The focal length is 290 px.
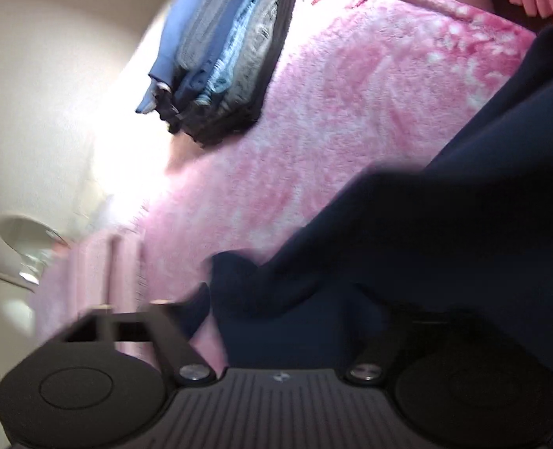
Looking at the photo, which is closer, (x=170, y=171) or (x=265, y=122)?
(x=265, y=122)

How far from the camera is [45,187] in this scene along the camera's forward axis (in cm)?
107.0

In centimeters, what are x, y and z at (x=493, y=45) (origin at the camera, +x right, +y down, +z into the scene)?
(17.0, -14.0, 14.8)

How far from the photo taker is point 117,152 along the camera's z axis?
2.920ft

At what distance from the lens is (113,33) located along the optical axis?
2.474 feet

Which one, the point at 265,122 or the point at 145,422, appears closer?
the point at 145,422

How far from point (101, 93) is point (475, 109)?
1173mm

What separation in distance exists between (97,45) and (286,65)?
85.1 centimetres

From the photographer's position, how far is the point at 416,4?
0.727ft

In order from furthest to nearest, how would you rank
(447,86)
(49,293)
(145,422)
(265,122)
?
(49,293)
(265,122)
(447,86)
(145,422)

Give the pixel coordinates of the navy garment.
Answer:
(462,241)

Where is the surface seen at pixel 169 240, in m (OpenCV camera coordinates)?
(-0.251, 0.037, 0.656)

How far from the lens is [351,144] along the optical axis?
258mm

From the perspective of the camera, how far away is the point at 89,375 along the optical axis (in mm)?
53

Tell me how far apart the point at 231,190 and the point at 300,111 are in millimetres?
170

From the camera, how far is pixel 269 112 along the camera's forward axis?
1.376 feet

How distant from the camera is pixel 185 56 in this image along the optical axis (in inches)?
15.99

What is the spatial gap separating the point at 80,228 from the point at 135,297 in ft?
2.180
